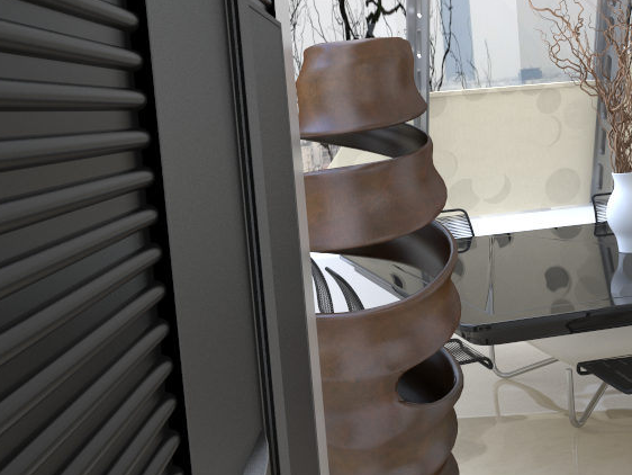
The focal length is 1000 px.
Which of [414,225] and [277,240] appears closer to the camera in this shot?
[277,240]

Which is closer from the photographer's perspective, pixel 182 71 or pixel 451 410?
pixel 182 71

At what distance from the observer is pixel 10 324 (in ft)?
1.68

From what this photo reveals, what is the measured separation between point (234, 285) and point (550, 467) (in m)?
3.59

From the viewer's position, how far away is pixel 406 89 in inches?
108

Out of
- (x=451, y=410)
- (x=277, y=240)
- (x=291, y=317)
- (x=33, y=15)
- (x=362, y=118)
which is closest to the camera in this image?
(x=33, y=15)

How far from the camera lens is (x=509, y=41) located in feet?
24.4

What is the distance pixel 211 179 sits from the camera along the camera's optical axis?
104 cm

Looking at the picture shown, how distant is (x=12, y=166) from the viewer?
1.70 feet

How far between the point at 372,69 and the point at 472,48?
4.95m

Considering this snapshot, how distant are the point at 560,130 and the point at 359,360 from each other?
5.47 metres

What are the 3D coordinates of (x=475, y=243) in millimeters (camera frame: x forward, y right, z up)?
(6148, 988, -38)

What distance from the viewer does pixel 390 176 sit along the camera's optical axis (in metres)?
2.68

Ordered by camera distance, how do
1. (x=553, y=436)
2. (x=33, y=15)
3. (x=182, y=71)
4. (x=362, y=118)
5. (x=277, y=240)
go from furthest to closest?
(x=553, y=436), (x=362, y=118), (x=277, y=240), (x=182, y=71), (x=33, y=15)

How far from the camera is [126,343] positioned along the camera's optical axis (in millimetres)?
727

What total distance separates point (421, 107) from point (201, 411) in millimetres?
1947

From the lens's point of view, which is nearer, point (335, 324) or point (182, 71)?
point (182, 71)

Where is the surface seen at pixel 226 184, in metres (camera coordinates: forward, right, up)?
(1.13, -0.10, 0.06)

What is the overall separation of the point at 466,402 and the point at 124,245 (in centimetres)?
492

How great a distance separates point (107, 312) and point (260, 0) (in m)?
1.09

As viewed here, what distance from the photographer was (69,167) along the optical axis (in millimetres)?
626

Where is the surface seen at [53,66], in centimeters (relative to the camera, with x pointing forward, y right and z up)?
(61, -16, 10)

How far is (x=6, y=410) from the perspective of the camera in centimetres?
49
